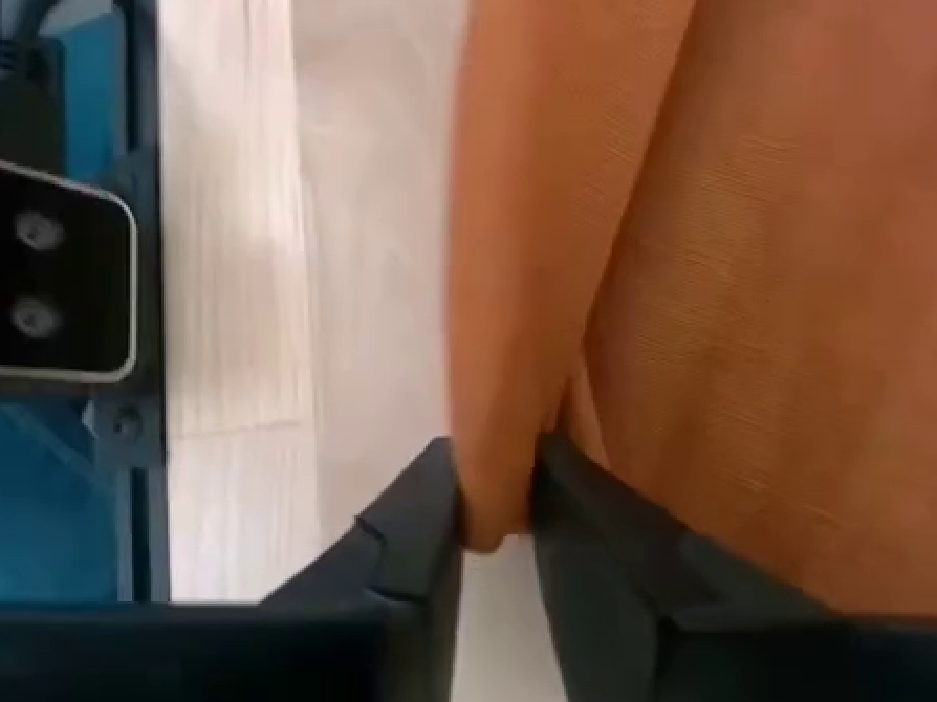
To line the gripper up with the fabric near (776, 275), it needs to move 3.6 cm right.
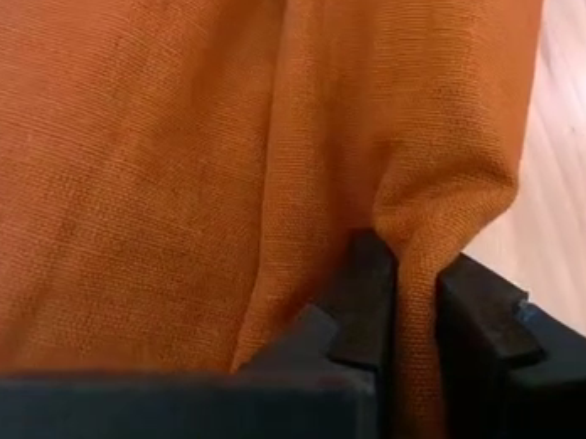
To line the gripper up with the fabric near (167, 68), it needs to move 4.4 cm left.
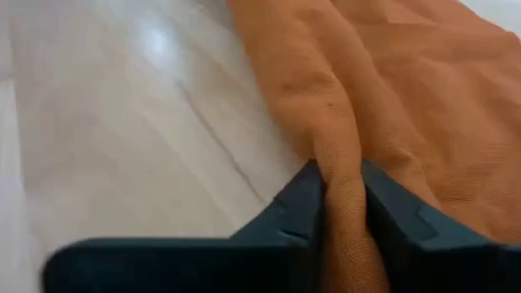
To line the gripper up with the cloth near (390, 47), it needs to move 3.3 cm right.
